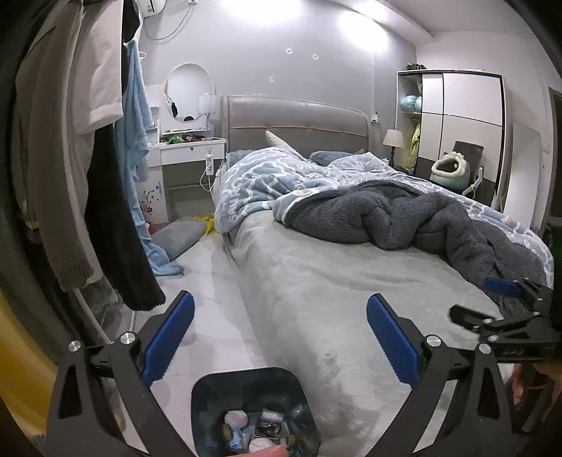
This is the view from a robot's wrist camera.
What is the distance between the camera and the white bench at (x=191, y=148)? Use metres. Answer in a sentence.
The distance from the camera to the white bench at (x=191, y=148) is 1.38 m.
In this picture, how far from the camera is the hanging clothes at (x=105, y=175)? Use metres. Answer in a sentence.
Relative to the camera, the hanging clothes at (x=105, y=175) sit at a depth of 0.36 m.
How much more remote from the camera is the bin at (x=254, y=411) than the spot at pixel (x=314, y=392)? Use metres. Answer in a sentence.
Along the optical axis, the bin at (x=254, y=411) lies beyond the spot at pixel (x=314, y=392) by 0.19 m.
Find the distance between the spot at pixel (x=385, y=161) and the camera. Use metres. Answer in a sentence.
Measured from the camera, the spot at pixel (x=385, y=161) is 2.10 m away.
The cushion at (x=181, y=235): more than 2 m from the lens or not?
No
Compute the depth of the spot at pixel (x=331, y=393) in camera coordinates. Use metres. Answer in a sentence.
Measured from the camera, the spot at pixel (x=331, y=393) is 0.25 m away.
